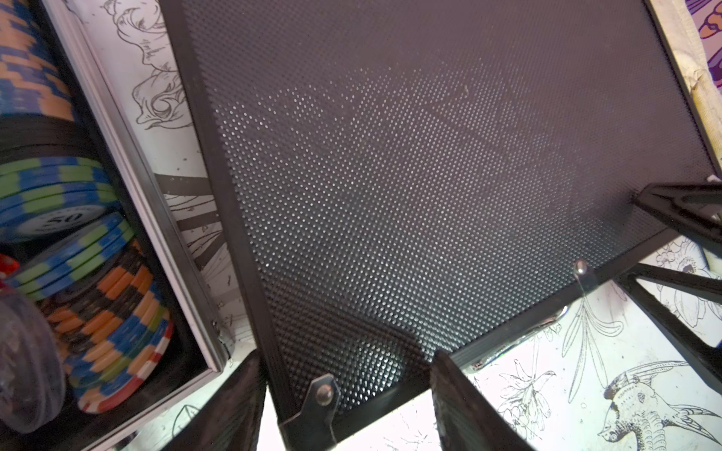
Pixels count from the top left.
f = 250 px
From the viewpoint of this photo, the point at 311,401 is 8.5cm away.
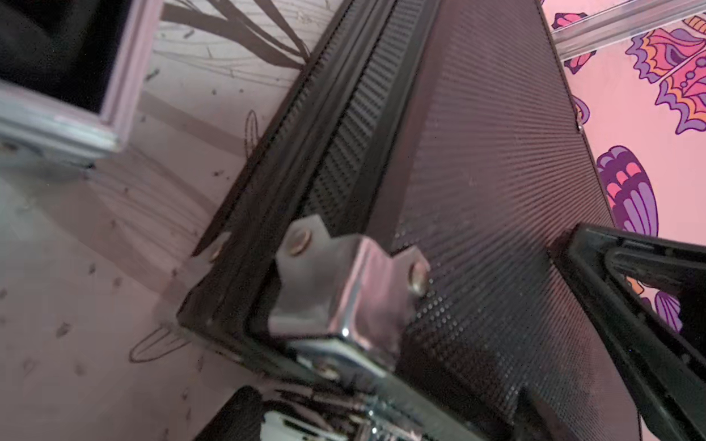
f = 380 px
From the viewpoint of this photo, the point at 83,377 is 8.7cm away.
